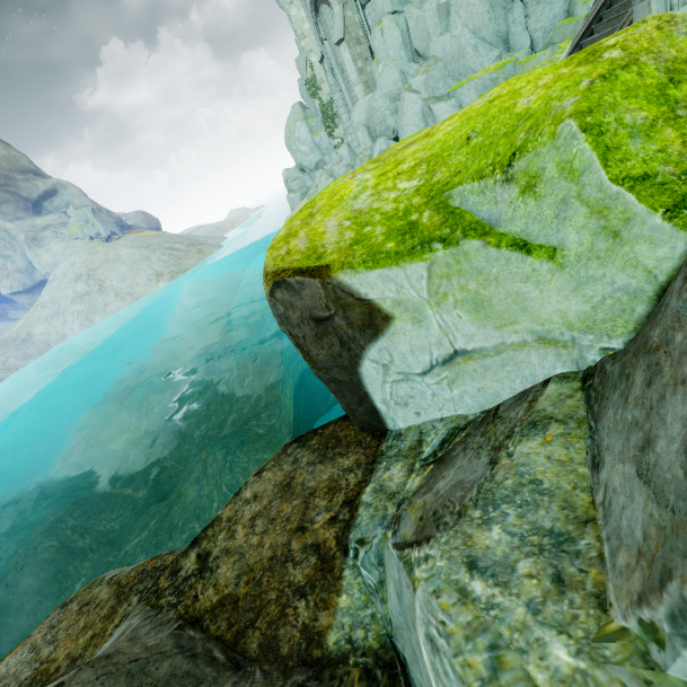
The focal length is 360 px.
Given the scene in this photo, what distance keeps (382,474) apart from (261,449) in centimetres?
1292

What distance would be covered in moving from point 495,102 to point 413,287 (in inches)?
56.1

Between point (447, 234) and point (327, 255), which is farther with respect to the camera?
point (327, 255)

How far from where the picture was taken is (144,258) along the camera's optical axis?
38.8 m

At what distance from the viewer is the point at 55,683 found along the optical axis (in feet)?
5.95

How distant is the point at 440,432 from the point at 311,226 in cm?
169

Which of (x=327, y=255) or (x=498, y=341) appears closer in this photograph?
(x=498, y=341)

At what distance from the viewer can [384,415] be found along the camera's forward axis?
2.47 metres

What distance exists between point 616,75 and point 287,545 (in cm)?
304

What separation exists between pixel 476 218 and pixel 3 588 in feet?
79.0

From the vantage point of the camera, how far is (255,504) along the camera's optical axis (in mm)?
2709

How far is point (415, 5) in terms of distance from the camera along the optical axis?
2140 centimetres

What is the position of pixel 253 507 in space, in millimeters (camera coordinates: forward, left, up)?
(2701, 676, -1228)

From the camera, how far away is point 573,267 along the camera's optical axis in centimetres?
163

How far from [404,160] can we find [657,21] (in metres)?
1.42

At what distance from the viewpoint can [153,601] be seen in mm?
2485

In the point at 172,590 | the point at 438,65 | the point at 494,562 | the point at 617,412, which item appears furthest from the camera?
the point at 438,65

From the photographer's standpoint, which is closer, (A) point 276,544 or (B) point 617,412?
(B) point 617,412

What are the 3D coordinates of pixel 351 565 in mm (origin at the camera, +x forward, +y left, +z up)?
(1845, -42, -1144)

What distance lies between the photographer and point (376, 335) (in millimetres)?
2214

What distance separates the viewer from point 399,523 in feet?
5.60

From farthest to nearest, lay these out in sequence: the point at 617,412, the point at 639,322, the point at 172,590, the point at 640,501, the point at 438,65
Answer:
the point at 438,65, the point at 172,590, the point at 639,322, the point at 617,412, the point at 640,501

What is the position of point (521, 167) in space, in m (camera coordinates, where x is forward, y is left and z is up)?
(1.80, -0.89, 0.87)
